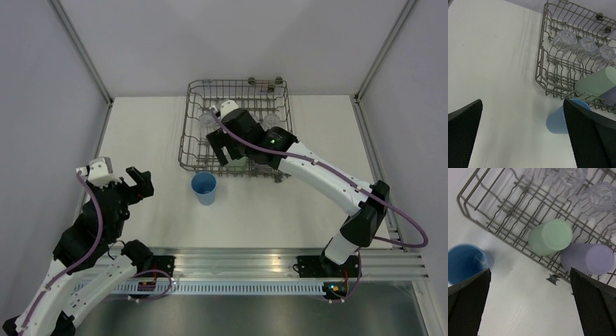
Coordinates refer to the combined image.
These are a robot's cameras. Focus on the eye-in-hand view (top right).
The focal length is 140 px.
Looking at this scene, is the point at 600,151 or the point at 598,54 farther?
the point at 598,54

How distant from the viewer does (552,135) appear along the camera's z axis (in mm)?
428

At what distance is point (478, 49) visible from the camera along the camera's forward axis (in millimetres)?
471

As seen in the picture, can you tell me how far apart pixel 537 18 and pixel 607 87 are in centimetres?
43.5

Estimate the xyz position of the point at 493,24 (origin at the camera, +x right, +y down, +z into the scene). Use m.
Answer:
(-0.157, -0.240, 0.541)

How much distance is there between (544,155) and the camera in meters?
0.395

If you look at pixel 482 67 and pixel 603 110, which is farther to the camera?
pixel 603 110

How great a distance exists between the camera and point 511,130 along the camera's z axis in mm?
394

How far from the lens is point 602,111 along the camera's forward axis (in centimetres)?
53.0

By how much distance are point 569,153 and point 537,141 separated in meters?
0.106

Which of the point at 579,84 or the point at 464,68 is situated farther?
the point at 579,84

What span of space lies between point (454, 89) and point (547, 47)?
389mm

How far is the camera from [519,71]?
0.488 m

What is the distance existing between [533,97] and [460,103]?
0.227 meters

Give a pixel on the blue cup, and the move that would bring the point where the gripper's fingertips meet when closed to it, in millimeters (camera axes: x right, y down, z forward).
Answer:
(559, 117), offset (81, 65, 201)

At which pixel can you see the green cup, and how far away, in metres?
(598, 82), 0.432 metres

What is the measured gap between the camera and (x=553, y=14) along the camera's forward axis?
2.189ft

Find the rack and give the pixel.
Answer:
(540, 67)

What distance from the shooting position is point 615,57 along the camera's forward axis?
56.4 centimetres

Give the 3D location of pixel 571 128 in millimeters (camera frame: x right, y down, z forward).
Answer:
(35, 40, 126)
